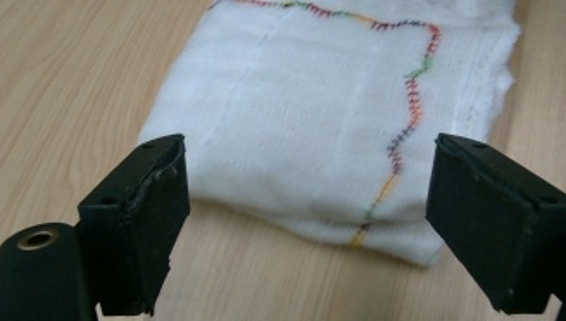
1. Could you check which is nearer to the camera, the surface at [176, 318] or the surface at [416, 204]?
the surface at [416, 204]
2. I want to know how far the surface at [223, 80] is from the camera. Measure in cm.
about 16.0 cm
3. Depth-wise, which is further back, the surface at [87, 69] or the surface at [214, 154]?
the surface at [87, 69]
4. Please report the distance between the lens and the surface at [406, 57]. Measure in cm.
about 15.5 cm
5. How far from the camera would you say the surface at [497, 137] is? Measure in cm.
about 16.0 cm
